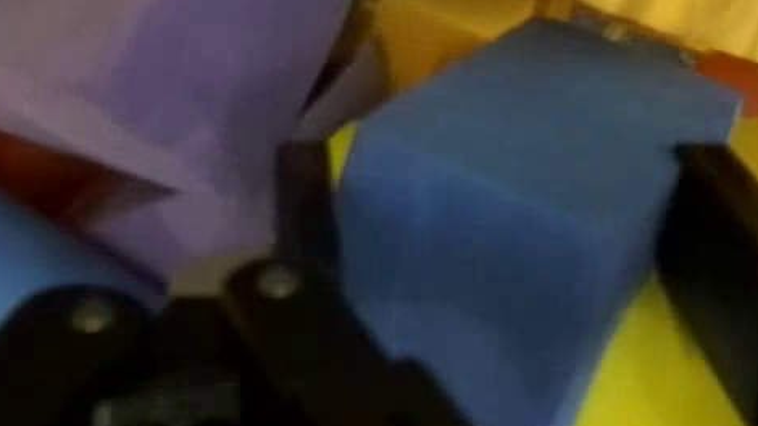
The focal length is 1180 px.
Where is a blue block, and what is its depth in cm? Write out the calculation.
Location: (510, 175)
Opposite edges: (354, 144), (638, 288)
Apparent size = sqrt((638 - 354)^2 + (288 - 144)^2) = 318 px
Actual size: about 3.9 cm
Distance from the camera = focal length * actual size / apparent size = 1180 * 3.9 / 318 = 14.5 cm
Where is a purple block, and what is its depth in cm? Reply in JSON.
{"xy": [187, 29], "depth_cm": 16.2}
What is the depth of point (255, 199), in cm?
17.6
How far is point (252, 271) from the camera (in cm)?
12.4
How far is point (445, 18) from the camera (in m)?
0.193
